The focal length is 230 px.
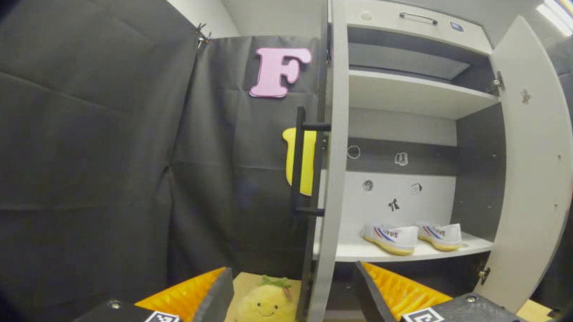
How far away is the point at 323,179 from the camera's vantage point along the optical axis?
1.666 feet

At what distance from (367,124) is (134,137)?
3.148 feet

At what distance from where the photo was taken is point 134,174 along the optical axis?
2.700ft

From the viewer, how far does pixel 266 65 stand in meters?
1.18

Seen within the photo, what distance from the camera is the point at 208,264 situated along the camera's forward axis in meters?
1.03

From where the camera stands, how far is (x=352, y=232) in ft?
2.43

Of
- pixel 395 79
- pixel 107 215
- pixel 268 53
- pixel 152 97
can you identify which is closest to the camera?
pixel 395 79

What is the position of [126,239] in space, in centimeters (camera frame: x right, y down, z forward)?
(-68.3, 38.3, 74.0)

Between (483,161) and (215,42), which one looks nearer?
(483,161)

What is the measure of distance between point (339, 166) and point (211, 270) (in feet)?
3.73

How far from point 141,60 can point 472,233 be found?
1.56 metres

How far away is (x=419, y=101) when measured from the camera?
0.63 m

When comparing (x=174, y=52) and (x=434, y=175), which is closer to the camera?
(x=434, y=175)

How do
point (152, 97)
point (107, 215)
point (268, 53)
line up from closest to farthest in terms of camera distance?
point (107, 215) → point (152, 97) → point (268, 53)

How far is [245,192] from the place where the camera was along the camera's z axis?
3.491 ft

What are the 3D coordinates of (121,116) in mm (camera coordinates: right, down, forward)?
(-678, -203, 740)

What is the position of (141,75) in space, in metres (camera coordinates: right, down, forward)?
(-0.666, -0.440, 0.819)

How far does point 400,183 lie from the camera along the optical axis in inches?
29.56

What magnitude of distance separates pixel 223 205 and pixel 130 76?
2.692ft

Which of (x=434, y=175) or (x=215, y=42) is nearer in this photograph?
(x=434, y=175)

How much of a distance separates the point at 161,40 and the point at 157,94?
0.34m

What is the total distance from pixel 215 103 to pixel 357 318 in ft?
4.09

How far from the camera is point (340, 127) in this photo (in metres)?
0.22
